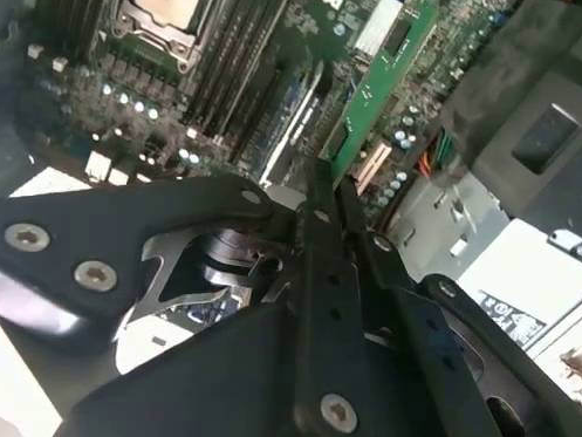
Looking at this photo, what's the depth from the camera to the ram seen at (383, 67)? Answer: Around 16.0cm.
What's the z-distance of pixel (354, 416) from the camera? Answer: That's 6.7cm.
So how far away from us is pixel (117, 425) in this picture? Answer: About 5.9cm.
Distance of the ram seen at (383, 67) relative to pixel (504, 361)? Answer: 10.3cm
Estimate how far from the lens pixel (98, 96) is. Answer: Estimated at 38.3cm.
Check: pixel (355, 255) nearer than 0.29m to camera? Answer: Yep.
